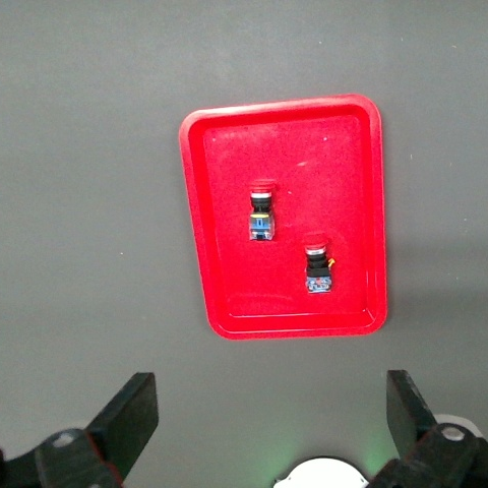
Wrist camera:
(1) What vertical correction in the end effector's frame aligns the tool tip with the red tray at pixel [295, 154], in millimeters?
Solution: 158 up
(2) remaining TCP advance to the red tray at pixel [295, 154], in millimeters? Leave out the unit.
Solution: 391
